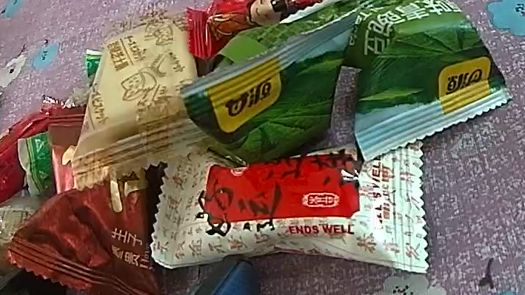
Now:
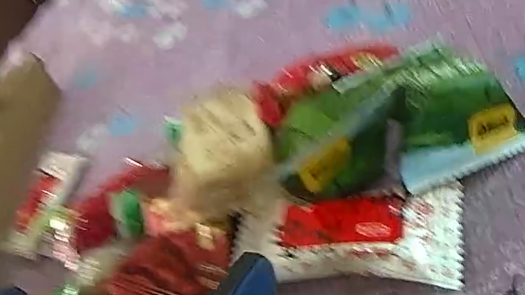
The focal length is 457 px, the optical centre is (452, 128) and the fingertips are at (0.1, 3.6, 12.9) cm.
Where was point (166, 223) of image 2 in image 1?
[77, 178]
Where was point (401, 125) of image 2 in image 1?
[357, 73]
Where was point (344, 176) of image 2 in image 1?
[285, 130]
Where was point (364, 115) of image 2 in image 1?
[312, 57]
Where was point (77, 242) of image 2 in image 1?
out of view
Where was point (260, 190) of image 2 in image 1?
[182, 139]
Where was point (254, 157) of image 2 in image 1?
[176, 96]
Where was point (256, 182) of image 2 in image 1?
[177, 129]
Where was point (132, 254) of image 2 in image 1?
[36, 215]
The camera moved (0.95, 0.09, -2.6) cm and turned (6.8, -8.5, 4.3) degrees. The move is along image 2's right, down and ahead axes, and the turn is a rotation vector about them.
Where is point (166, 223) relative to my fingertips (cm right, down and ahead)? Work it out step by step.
In image 1: (77, 178)
Lens distortion: large, but it has little effect on this depth
Without the rotation = (77, 178) rotated by (-6.8, 8.5, -4.3) degrees = (178, 250)
Shift in y = 250 − 223 = 27 px
Pixels from centre = 250 − 128 = 122 px
Depth = (focal length × move down − pixels from centre × move ahead) / shift = (457 × 0.09 − 122 × (-2.6)) / 27 = (41.13 − (-317.2)) / 27 = 358.33 / 27 = 13.3 cm
Right of the camera ≈ -9.9 cm
Down from the camera ≈ 3.3 cm
Offset = (right, down, depth) − fingertips = (-9.9, 3.3, 13.3) − (0.1, 3.6, 12.9) = (-10.0, -0.3, 0.4) cm
Between the fingers? no
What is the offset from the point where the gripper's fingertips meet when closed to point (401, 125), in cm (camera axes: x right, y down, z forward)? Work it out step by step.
In image 1: (357, 73)
Lens distortion: small
Without the rotation = (357, 73) rotated by (-6.8, 8.5, -4.3) degrees = (425, 133)
Shift in x = 425 − 401 = 24 px
Pixels from centre = 425 − 452 = -27 px
Depth = (focal length × move right − pixels from centre × move ahead) / shift = (457 × 0.95 − (-27) × (-2.6)) / 24 = (434.15 − 70.2) / 24 = 363.95 / 24 = 15.2 cm
Right of the camera = (x − centre x) × depth / focal length = (401 − 452) × 15.2 / 457 = -1.7 cm
Down from the camera = (y − centre y) × depth / focal length = (125 − 128) × 15.2 / 457 = -0.1 cm
Offset = (right, down, depth) − fingertips = (-1.7, -0.1, 15.2) − (0.1, 3.6, 12.9) = (-1.8, -3.7, 2.3) cm
Between the fingers? no
